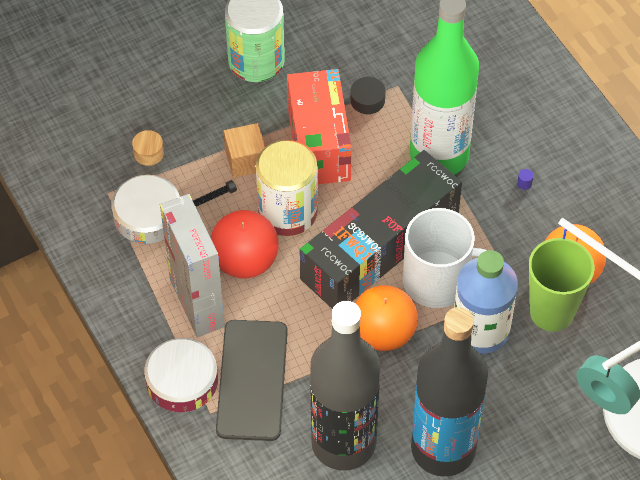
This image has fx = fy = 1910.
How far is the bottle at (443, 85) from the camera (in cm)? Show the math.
Actual size ≈ 7.5 cm
Edges: (414, 84), (476, 88)
Size in the image = √((476 − 414)² + (88 − 84)²) = 62 px
Distance from the camera = focal length × actual size / size in the image = 1910 × 7.5 / 62 = 231.0 cm
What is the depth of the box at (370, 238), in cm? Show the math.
Actual size ≈ 22.2 cm
Edges: (309, 287), (451, 174)
Size in the image = √((451 − 309)² + (287 − 174)²) = 181 px
Distance from the camera = focal length × actual size / size in the image = 1910 × 22.2 / 181 = 234.3 cm
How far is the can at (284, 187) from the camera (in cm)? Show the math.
Actual size ≈ 7.1 cm
Edges: (257, 188), (316, 187)
Size in the image = √((316 − 257)² + (188 − 187)²) = 59 px
Distance from the camera = focal length × actual size / size in the image = 1910 × 7.1 / 59 = 229.8 cm
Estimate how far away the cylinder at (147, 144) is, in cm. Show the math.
Actual size ≈ 4.3 cm
Edges: (145, 131), (150, 164)
Size in the image = √((150 − 145)² + (164 − 131)²) = 33 px
Distance from the camera = focal length × actual size / size in the image = 1910 × 4.3 / 33 = 248.9 cm
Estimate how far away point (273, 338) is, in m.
2.288
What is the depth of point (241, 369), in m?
2.266
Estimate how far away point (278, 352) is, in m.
2.278
